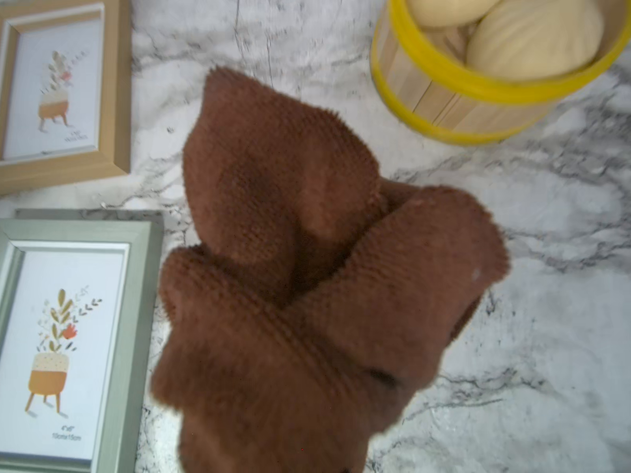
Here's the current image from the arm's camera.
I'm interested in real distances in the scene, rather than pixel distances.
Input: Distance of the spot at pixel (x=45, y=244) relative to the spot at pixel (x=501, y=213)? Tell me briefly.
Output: ~394 millimeters
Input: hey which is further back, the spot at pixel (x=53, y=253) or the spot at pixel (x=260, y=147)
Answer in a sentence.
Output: The more distant is the spot at pixel (x=53, y=253).
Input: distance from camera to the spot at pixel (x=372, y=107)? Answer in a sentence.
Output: That's 255 millimeters.
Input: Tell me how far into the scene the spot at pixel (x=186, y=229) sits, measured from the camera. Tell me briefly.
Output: Maybe 226 millimeters.
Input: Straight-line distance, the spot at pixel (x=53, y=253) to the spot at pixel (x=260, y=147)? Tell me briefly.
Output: roughly 264 millimeters
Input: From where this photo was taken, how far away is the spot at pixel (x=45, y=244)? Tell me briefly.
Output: Roughly 208 millimeters from the viewpoint.
